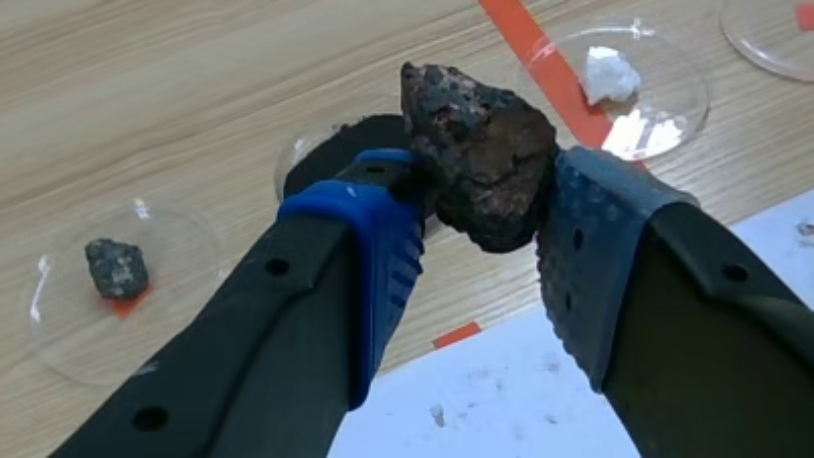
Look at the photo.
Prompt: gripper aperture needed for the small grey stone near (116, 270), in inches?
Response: 0.9 in.

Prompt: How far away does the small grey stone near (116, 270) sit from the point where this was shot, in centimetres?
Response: 34.7 cm.

